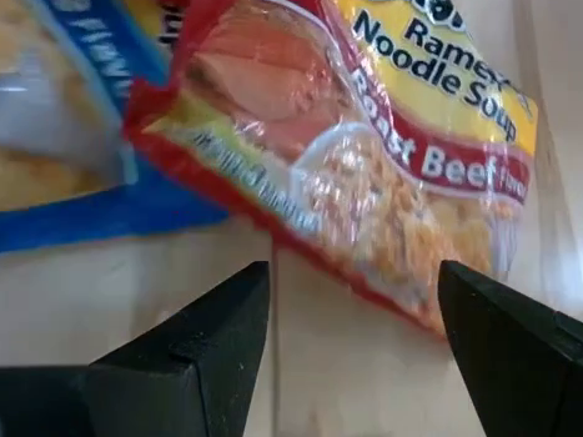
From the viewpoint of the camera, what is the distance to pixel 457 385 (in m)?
0.152

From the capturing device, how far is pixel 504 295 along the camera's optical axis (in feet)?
0.260

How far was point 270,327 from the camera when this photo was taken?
14.1 centimetres

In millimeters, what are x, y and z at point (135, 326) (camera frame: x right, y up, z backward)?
(-48, -34, -132)

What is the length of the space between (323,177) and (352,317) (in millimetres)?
67

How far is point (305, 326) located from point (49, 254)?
8.4cm

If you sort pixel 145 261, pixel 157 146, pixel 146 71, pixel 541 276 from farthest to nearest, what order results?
pixel 541 276, pixel 145 261, pixel 146 71, pixel 157 146

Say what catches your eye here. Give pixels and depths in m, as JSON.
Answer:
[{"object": "red Roast Beef packet", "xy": [358, 140], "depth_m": 0.108}, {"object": "blue packet", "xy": [15, 154], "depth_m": 0.099}]

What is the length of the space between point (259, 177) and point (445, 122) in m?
0.066

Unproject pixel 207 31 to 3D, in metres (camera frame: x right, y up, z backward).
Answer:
(-0.019, 0.044, -0.097)

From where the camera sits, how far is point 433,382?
15.0 cm

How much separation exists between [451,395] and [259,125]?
0.412ft

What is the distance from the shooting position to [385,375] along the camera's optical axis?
0.481 ft

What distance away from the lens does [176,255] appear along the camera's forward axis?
138mm

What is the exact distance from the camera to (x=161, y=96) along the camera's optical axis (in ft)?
0.278

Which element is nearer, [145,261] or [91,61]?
[91,61]

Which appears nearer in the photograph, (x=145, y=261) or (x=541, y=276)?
(x=145, y=261)

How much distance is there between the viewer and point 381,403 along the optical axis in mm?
144
